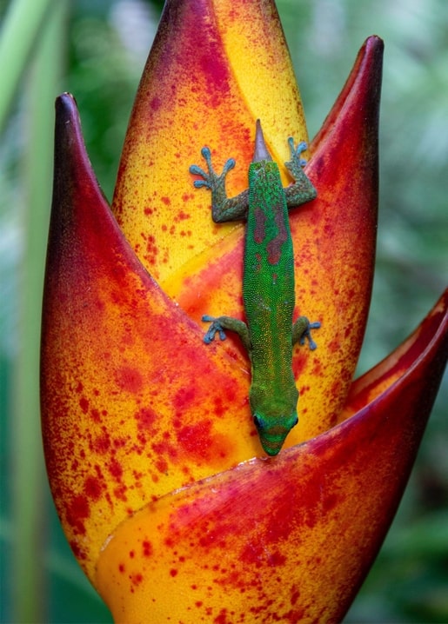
Query: depth from camera for the green gecko near (265, 284)
Answer in inches. Number only.
Result: 11.8
Query: Which has the lower depth value, the spot at (23, 527) or the spot at (224, 142)?
Result: spot at (224, 142)
Query: How far from the spot at (224, 142) is the green gecko near (265, 284) (inches)? Number only.
Result: 2.3
Query: Please tell me the depth of the spot at (365, 210) as seen from the camera. Answer in inches. Number only.
Result: 9.8
Query: quick q: the spot at (366, 270) under 4 inches from the cam? (Y/N)
Result: N
Query: Between the spot at (366, 270) and the spot at (365, 210), what's the distance (inches)? Number only.
Result: 0.5
